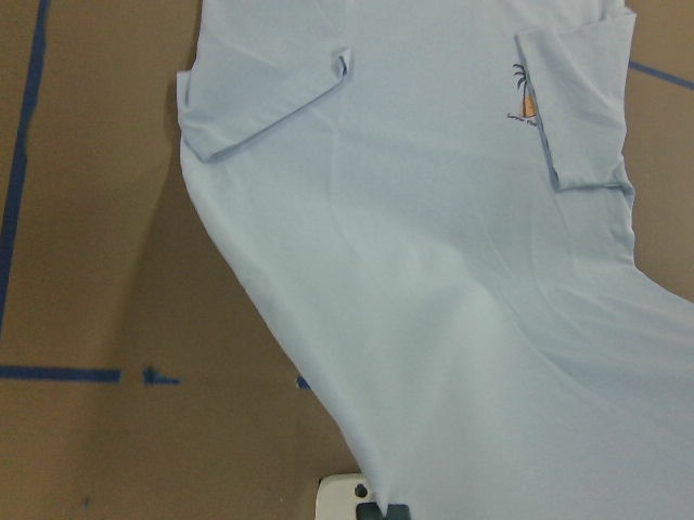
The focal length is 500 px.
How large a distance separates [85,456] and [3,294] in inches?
5.48

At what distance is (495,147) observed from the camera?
0.524m

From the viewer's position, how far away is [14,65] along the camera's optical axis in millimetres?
402

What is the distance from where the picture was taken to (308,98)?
45.3cm

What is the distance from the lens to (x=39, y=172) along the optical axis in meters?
0.398

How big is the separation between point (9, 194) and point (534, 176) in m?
0.485

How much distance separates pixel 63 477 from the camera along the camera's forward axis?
15.00 inches

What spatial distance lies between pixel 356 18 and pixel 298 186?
0.181 metres

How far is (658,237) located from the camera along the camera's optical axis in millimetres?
611

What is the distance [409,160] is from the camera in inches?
19.02

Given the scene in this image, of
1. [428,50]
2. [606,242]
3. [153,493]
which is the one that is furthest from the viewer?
[606,242]

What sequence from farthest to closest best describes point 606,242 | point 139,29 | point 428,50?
1. point 606,242
2. point 428,50
3. point 139,29

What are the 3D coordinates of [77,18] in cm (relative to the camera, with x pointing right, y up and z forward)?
(-22.7, 20.6, 42.2)

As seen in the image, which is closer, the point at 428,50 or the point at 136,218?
the point at 136,218

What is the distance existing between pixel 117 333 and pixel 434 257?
27.8 centimetres

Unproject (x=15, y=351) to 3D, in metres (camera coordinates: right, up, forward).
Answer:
(-0.250, -0.067, 0.378)

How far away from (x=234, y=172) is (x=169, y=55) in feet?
0.397

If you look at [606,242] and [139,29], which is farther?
[606,242]

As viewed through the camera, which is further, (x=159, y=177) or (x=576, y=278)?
(x=576, y=278)

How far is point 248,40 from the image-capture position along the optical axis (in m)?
0.442

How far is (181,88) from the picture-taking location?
430 millimetres

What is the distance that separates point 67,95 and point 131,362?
0.738 ft

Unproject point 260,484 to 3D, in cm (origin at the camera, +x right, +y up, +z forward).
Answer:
(-7.2, -18.4, 41.8)
